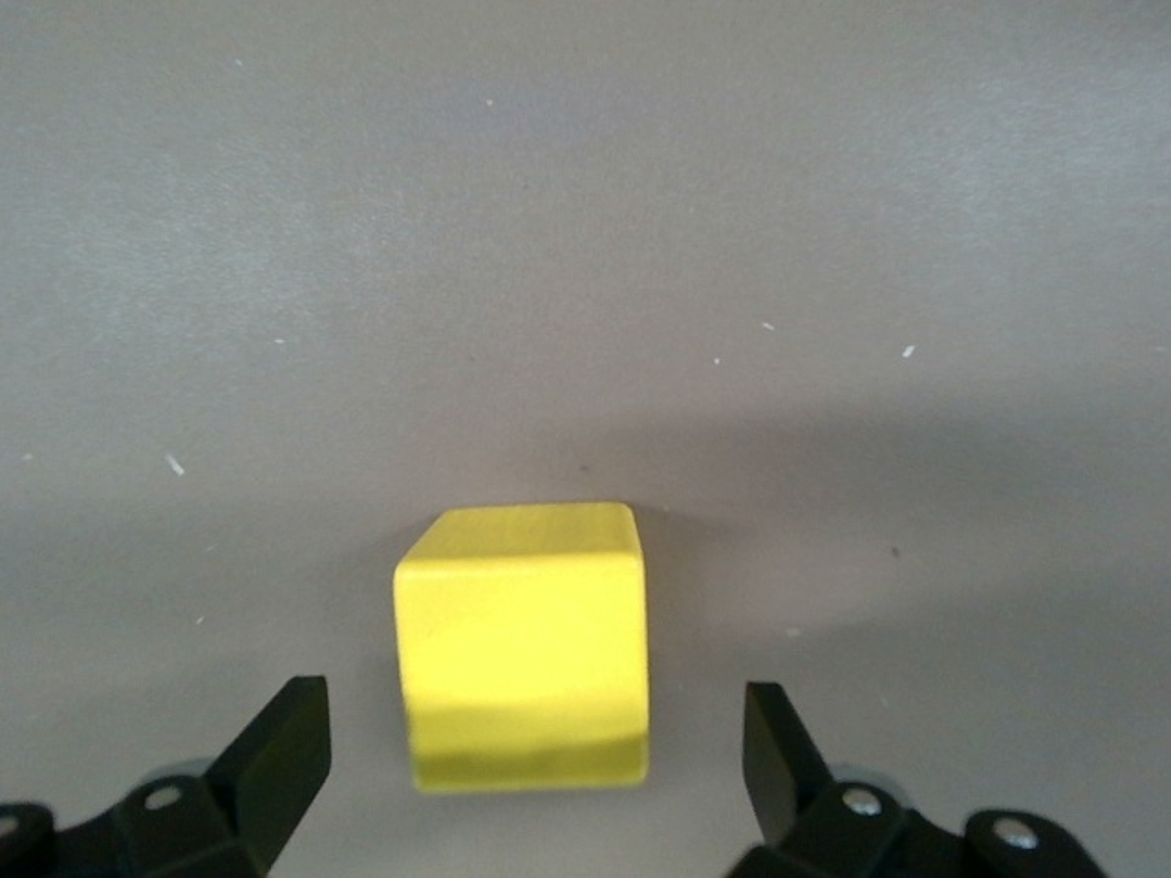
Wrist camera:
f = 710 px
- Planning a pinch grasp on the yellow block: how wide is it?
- Somewhere near 0.049 meters.
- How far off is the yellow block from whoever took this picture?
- Somewhere near 0.141 meters.
